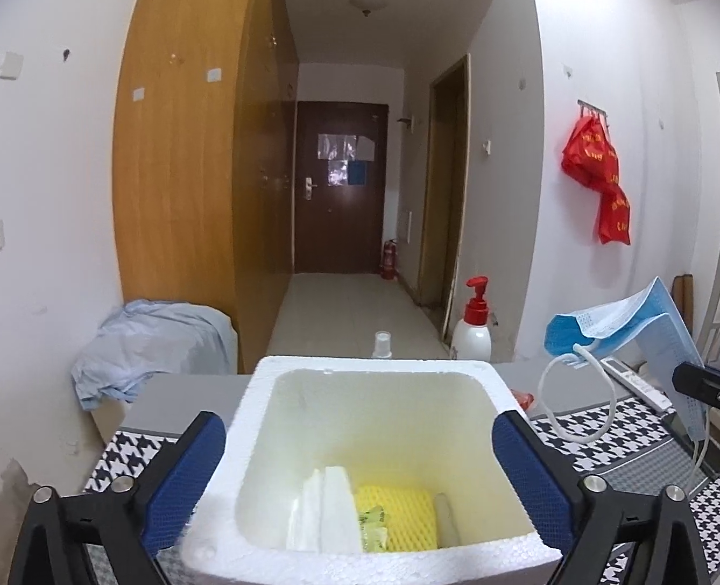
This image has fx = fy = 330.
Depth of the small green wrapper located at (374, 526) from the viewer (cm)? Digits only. 20.2
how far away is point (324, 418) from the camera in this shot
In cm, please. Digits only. 24.5
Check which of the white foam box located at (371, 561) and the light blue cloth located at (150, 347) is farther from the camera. light blue cloth
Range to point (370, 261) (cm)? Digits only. 399.9
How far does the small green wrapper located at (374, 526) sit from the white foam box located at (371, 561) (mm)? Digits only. 131
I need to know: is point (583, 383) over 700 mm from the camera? No.
